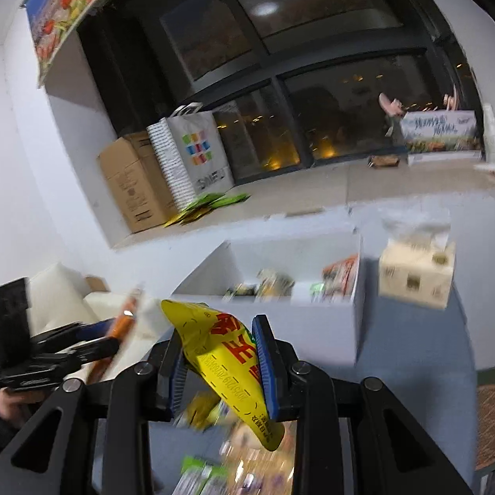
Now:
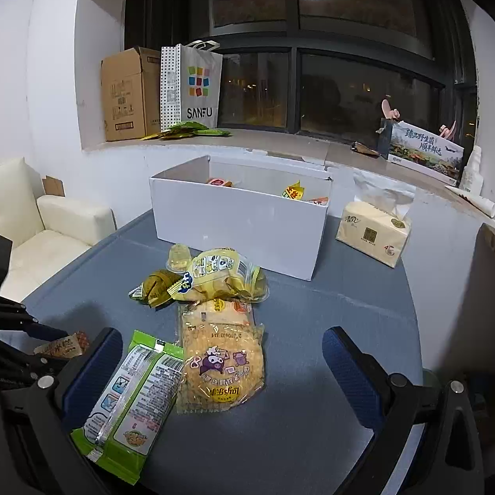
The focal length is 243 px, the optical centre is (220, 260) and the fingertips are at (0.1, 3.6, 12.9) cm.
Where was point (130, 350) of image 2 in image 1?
[182, 474]
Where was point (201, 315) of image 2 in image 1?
[241, 441]
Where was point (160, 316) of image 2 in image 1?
[207, 437]
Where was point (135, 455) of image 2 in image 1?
out of view
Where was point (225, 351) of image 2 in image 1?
[262, 475]
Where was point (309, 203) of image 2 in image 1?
[336, 305]
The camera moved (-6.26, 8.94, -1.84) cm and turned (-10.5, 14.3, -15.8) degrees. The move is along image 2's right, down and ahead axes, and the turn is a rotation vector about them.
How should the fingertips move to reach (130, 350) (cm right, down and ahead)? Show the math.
Same point in image 1: (182, 474)
Lens distortion: too large to triangulate
Depth ~ 23.5 cm
Right of the camera ~ -9.6 cm
Down from the camera ~ 9.8 cm
From the fingertips = (right, down, depth) - fingertips = (-9.6, 9.8, 23.5) - (0.1, 3.6, 12.9) = (-9.7, 6.2, 10.6) cm
Would closing now pinch that exact spot? no
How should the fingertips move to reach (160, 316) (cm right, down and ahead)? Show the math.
Same point in image 1: (207, 437)
Lens distortion: too large to triangulate
Depth ~ 29.0 cm
Right of the camera ~ -7.5 cm
Down from the camera ~ 7.0 cm
From the fingertips = (right, down, depth) - fingertips = (-7.5, 7.0, 29.0) - (0.1, 3.6, 12.9) = (-7.6, 3.4, 16.1) cm
Would closing now pinch that exact spot? no
